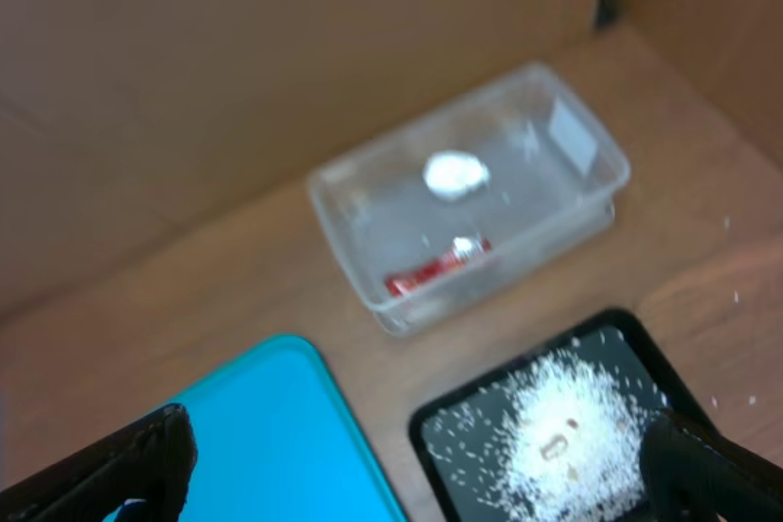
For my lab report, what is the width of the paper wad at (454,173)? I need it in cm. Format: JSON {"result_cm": 7.1}
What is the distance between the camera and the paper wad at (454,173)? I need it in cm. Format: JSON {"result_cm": 60.1}
